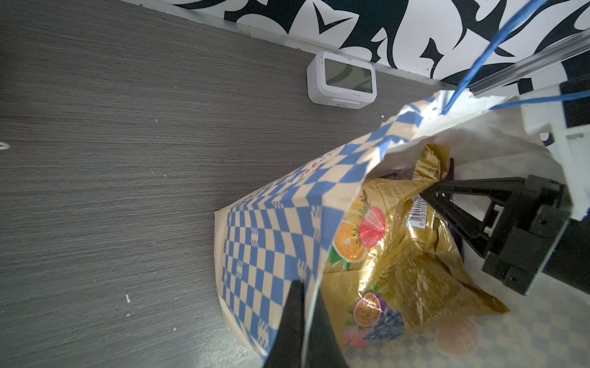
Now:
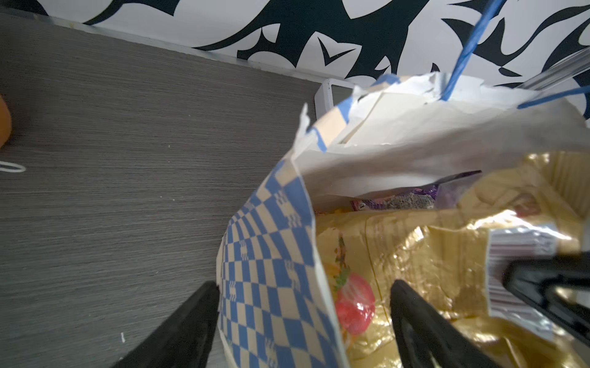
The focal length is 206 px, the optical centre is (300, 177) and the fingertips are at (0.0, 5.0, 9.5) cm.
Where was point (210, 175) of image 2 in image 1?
[200, 151]
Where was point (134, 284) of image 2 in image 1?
[134, 253]
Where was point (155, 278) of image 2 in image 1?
[152, 248]
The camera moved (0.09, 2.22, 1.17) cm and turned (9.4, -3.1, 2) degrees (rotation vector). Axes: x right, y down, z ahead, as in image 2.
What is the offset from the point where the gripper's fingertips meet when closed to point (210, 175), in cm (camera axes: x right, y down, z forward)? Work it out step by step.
In image 1: (200, 151)
Lens distortion: small, but non-square pixels can throw off triangulation
Depth ≈ 30.1 cm
Right of the camera = (x - centre x) × depth / focal length = (210 - 300) × 30.1 / 206 = -13.2 cm
Down from the camera = (y - centre y) × depth / focal length = (175 - 177) × 30.1 / 206 = -0.3 cm
From the fingertips = (right, down, depth) - fingertips = (-13.2, -0.3, 30.1) - (0.0, 5.0, 9.5) = (-13.2, -5.3, 20.6) cm
Between the fingers? no
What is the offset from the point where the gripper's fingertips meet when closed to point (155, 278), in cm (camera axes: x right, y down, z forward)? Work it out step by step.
In image 1: (152, 248)
Lens distortion: small, but non-square pixels can throw off triangulation
Depth ≈ 24.5 cm
Right of the camera ≈ -17.4 cm
Down from the camera ≈ 11.3 cm
From the fingertips = (right, down, depth) - fingertips = (-17.4, 11.3, 24.5) - (0.0, 5.0, 9.5) = (-17.4, 6.3, 15.0) cm
Between the fingers? no
